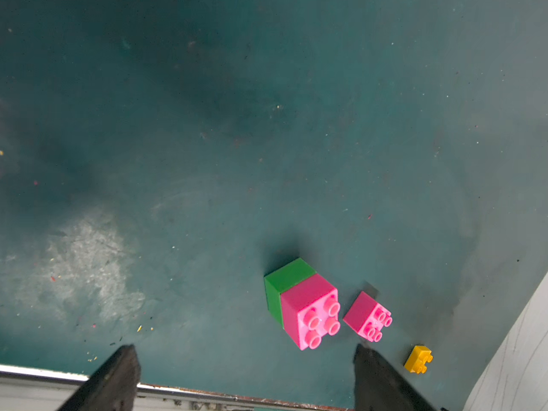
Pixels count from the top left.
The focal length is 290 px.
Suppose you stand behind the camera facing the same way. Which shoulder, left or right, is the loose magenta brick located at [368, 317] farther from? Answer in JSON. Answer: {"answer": "left"}
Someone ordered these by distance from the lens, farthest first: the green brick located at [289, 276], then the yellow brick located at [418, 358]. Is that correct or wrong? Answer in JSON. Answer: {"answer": "wrong"}
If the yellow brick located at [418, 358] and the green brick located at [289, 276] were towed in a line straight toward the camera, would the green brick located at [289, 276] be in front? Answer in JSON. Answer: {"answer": "yes"}
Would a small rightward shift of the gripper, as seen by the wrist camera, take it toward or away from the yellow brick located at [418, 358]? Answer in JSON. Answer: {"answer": "toward"}
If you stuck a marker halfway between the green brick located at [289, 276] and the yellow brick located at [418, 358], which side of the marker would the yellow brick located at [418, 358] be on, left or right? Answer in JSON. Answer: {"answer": "right"}
